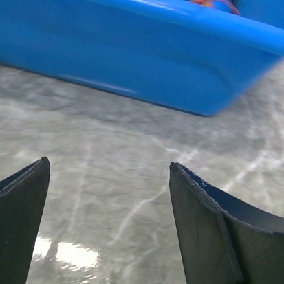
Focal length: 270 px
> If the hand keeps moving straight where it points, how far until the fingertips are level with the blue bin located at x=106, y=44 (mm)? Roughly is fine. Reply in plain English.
Approx. 111 millimeters.
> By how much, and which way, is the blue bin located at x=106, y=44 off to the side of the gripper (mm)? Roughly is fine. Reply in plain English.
From here, 6 millimeters left.
